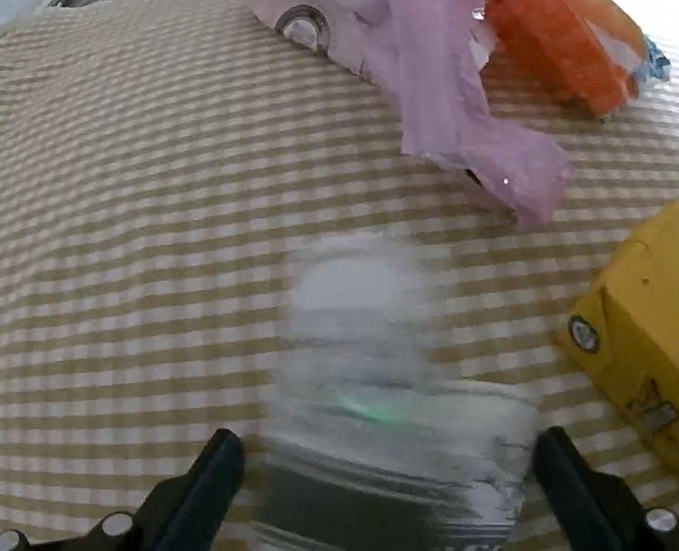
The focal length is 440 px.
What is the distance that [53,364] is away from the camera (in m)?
0.137

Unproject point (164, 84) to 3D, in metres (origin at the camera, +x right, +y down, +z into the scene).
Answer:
(-0.097, -0.105, 0.208)

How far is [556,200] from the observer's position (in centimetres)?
10.3

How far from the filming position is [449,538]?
0.269 ft

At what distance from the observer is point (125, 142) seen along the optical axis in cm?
18.9

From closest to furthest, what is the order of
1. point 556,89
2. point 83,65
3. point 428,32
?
point 428,32
point 556,89
point 83,65

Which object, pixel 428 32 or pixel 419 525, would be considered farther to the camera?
pixel 428 32

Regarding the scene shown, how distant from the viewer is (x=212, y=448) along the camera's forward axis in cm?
10.1

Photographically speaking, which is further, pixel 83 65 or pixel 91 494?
pixel 83 65

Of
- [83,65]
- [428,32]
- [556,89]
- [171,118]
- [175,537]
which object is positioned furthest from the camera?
[83,65]

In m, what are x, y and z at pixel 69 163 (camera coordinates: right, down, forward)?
(-0.141, -0.061, 0.190)

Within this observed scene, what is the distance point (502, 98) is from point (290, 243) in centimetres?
11.7

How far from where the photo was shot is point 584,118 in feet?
0.555

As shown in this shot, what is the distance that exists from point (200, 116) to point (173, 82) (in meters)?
0.043

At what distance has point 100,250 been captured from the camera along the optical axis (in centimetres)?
15.8

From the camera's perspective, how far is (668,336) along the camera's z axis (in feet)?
0.274

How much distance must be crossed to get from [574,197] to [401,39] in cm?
9.0

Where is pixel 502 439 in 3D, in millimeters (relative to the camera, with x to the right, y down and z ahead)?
(38, 38, 92)

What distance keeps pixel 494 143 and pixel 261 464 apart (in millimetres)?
107

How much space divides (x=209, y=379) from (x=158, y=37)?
23.5 cm

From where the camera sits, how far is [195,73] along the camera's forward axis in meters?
0.209

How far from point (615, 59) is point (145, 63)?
247mm

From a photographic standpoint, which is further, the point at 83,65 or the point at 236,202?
the point at 83,65
